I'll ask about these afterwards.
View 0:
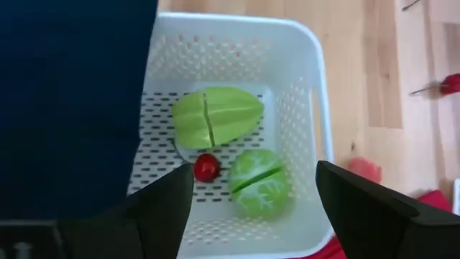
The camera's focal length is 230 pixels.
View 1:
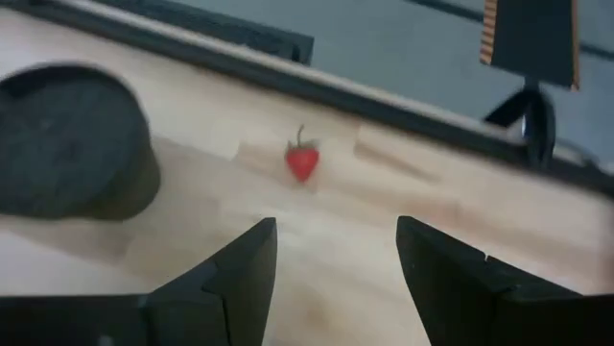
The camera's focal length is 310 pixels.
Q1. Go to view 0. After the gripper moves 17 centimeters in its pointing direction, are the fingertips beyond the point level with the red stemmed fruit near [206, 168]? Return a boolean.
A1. true

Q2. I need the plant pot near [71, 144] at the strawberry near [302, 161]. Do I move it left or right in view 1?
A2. right

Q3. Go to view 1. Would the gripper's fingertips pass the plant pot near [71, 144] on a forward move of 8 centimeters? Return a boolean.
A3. false

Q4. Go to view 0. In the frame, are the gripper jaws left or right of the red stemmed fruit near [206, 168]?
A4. right

